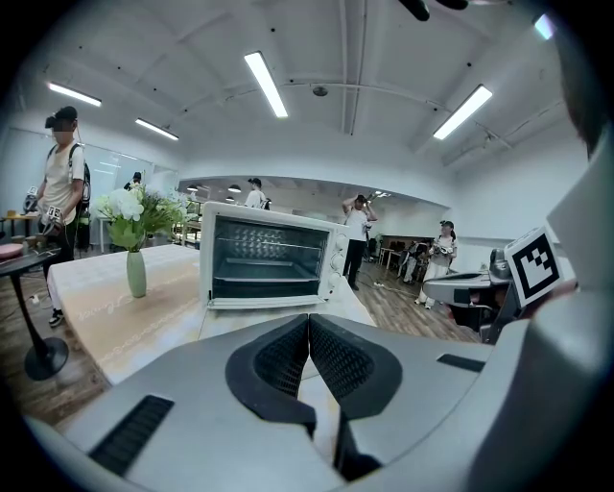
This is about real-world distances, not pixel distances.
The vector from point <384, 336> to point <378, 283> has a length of 3.963 meters.
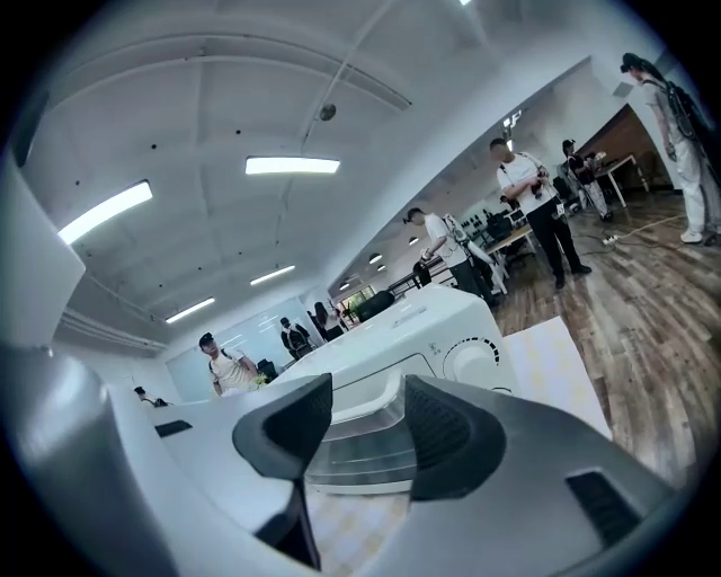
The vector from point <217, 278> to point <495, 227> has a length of 6.931 meters.
